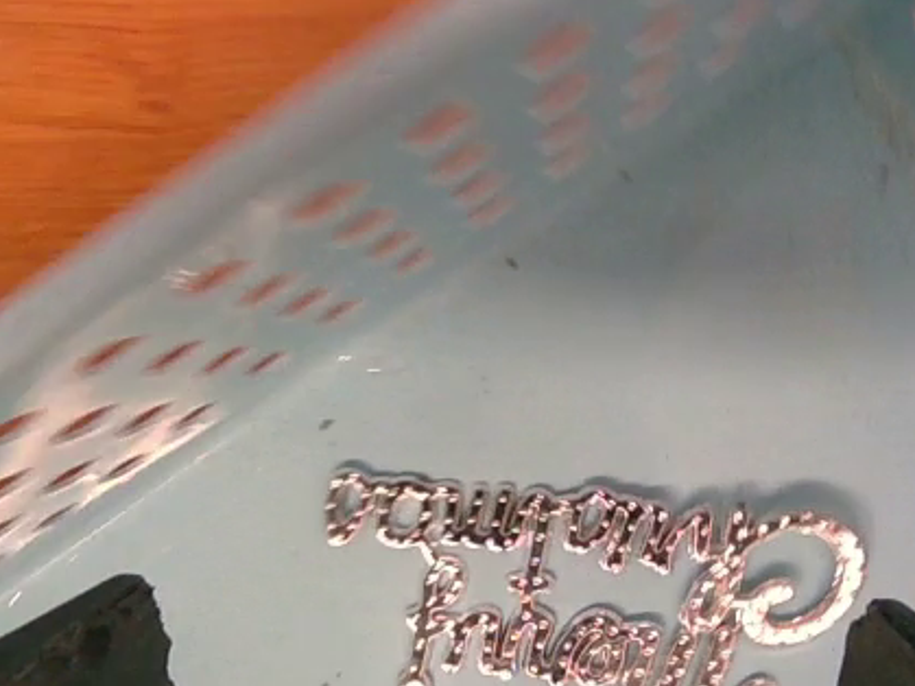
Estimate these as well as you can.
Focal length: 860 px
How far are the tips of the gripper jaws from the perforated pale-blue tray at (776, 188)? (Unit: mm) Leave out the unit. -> 99
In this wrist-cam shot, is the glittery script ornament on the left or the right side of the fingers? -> right
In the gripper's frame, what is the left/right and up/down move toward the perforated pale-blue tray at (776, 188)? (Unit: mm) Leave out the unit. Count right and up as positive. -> 48, 24
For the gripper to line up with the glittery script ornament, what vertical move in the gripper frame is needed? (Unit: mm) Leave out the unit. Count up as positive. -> -58
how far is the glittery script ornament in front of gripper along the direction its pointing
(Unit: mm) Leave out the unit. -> 42
